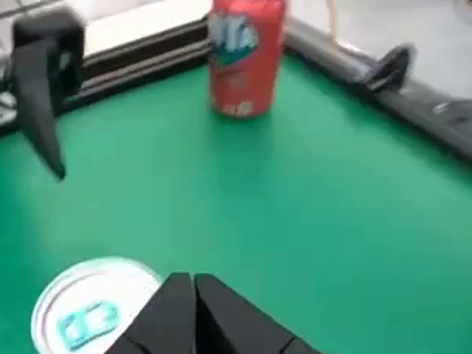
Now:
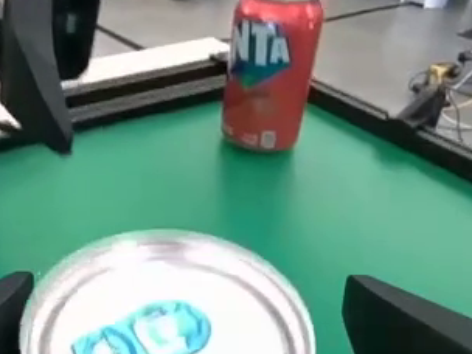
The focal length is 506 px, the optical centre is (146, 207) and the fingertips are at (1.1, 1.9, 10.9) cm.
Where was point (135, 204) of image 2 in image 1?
[135, 175]
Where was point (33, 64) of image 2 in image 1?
[35, 111]
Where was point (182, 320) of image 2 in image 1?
[107, 311]
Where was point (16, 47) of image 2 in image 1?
[23, 100]
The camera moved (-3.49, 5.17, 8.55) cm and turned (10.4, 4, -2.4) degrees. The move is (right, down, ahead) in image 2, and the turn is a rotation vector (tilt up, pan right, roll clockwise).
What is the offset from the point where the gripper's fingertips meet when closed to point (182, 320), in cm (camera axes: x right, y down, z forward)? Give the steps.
Same point in image 1: (107, 311)
Lens distortion: small
Corrected for the turn = (107, 311) rotated by (-10.4, -4, 2.4) degrees = (61, 410)
Parallax in x = 61 - 182 = -121 px
Pixels from centre = 61 - 146 = -85 px
Depth = (focal length * move right - pixels from centre * move ahead) / parallax = (506 * (-3.49) - (-85) * 8.55) / (-121) = (-1765.94 - (-726.75)) / (-121) = -1039.19 / (-121) = 8.6 cm
Right of the camera = (x - centre x) * depth / focal length = (182 - 146) * 8.6 / 506 = 0.6 cm
Down from the camera = (y - centre y) * depth / focal length = (320 - 207) * 8.6 / 506 = 1.9 cm
Offset = (right, down, depth) - fingertips = (0.6, 1.9, 8.6) - (1.1, 1.9, 10.9) = (-0.5, 0.0, -2.3) cm
Would the fingertips close on that exact spot? yes
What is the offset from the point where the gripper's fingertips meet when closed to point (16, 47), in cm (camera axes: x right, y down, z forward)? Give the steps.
Same point in image 1: (23, 100)
Lens distortion: small
Corrected for the turn = (23, 100) rotated by (-10.4, -4, 2.4) degrees = (-9, 187)
Parallax in y = 187 - 47 = 140 px
Pixels from centre = 187 - 207 = -20 px
Depth = (focal length * move down - pixels from centre * move ahead) / parallax = (506 * 5.17 - (-20) * 8.55) / 140 = (2616.02 - (-171)) / 140 = 2787.02 / 140 = 19.9 cm
Right of the camera = (x - centre x) * depth / focal length = (16 - 146) * 19.9 / 506 = -5.1 cm
Down from the camera = (y - centre y) * depth / focal length = (47 - 207) * 19.9 / 506 = -6.3 cm
Offset = (right, down, depth) - fingertips = (-5.1, -6.3, 19.9) - (1.1, 1.9, 10.9) = (-6.2, -8.2, 9.0) cm
Would the fingertips close on that exact spot? no
